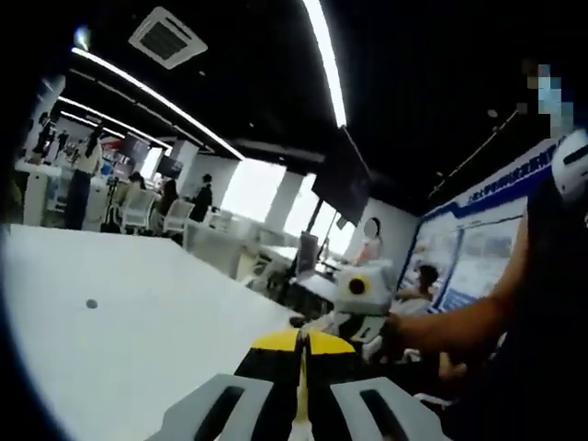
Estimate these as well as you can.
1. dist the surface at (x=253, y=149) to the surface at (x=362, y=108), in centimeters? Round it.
322 cm.
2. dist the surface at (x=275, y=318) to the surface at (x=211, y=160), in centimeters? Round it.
614 cm.
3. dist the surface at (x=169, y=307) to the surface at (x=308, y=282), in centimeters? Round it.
67 cm.
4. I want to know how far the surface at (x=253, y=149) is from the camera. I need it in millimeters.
4493 mm.
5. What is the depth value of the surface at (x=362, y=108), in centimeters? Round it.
212 cm.
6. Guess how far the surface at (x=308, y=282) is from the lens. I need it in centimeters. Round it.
97 cm.
